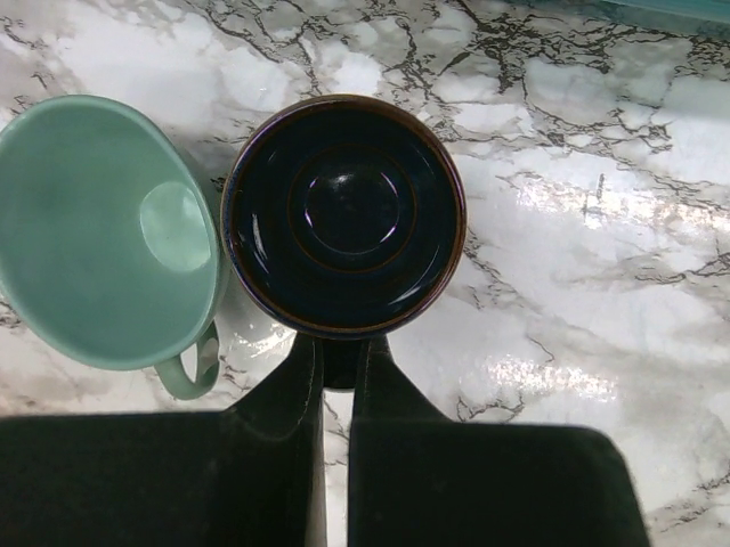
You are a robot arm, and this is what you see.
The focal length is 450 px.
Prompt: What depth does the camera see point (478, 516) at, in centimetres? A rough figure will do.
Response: 3 centimetres

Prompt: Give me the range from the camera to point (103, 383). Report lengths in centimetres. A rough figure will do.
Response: 23 centimetres

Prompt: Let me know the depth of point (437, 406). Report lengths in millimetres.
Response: 215 millimetres

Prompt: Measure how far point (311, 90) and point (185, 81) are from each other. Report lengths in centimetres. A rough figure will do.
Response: 6 centimetres

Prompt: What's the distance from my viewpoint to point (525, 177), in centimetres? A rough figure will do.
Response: 19 centimetres

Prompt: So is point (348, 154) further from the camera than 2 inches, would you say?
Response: yep

